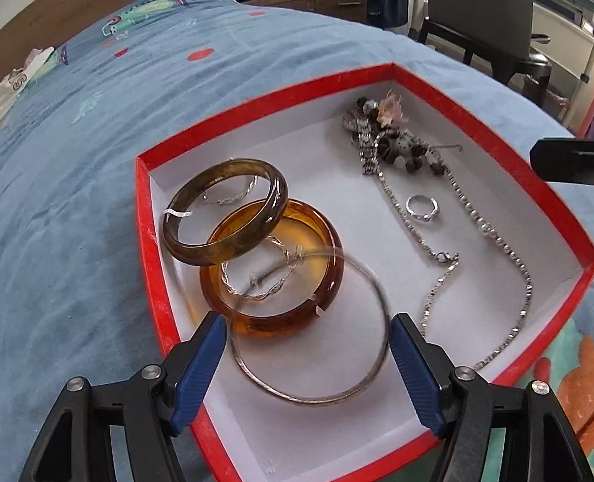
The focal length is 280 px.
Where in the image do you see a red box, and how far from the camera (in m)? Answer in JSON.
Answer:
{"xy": [150, 251], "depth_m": 0.126}

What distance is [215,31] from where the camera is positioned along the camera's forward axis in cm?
42.7

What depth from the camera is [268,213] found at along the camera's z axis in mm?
137

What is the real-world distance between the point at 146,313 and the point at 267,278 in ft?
0.23

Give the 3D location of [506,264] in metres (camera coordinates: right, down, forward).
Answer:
(0.120, 0.014, 0.129)

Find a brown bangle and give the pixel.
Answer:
[228,247]

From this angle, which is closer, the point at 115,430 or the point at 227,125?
the point at 115,430

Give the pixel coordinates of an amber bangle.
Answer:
(302,320)

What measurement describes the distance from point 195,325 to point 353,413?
85 millimetres

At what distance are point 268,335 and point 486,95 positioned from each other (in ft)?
0.99

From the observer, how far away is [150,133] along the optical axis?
0.738ft

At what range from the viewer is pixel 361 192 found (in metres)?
0.17

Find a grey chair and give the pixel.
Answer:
[480, 4]

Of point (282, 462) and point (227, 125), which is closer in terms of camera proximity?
point (282, 462)

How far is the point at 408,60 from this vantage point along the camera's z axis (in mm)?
260

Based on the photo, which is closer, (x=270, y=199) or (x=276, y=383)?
(x=276, y=383)

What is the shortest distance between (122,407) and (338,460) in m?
0.09

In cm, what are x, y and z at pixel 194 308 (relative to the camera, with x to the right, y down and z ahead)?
(-5.2, 3.4, 13.4)

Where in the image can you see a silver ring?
[423, 208]

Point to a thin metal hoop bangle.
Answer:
[366, 384]

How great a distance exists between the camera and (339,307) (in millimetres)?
131

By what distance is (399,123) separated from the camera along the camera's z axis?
192mm

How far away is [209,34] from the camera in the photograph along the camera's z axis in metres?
0.41
